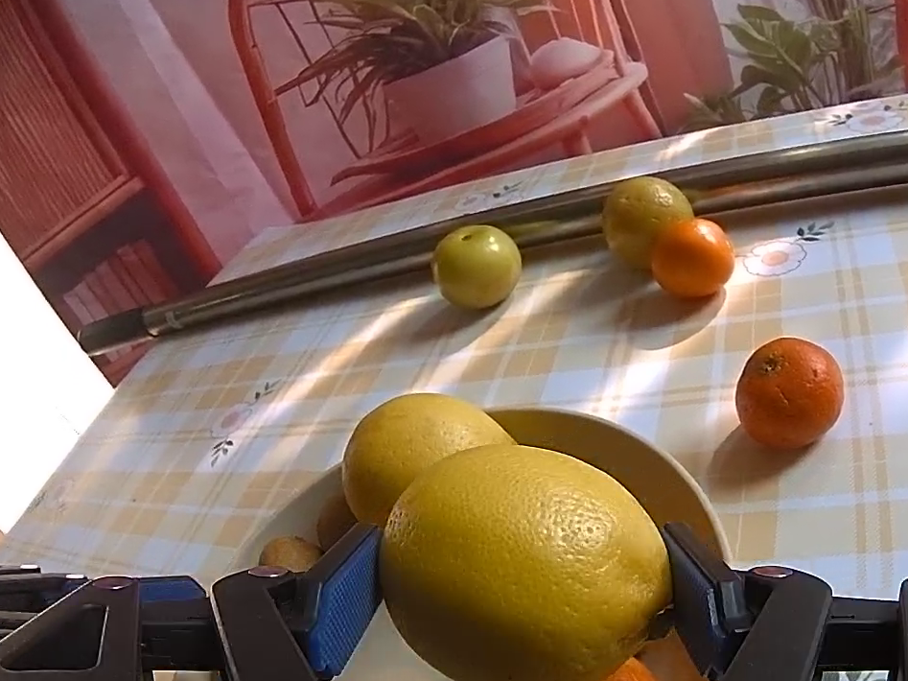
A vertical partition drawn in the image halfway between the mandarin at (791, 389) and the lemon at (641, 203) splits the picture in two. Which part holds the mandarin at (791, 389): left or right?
right
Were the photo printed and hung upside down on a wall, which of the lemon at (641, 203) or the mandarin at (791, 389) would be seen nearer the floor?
the lemon
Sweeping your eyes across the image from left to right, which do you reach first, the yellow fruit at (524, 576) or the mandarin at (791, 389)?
the yellow fruit
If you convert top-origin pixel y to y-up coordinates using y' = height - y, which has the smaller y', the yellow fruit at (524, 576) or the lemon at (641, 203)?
the yellow fruit
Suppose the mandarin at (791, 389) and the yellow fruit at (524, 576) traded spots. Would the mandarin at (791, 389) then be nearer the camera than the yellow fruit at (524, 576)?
yes
